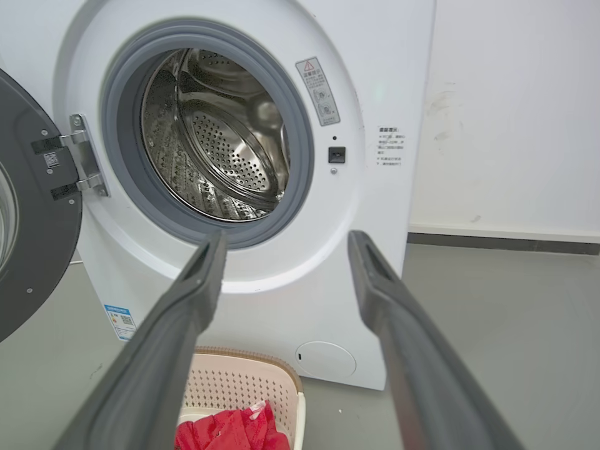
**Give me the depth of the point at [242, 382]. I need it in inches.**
Approximately 22.0 inches

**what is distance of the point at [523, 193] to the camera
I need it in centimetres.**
Approximately 94.7 centimetres

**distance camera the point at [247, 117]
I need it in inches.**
Approximately 31.2 inches

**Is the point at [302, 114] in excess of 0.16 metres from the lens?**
Yep

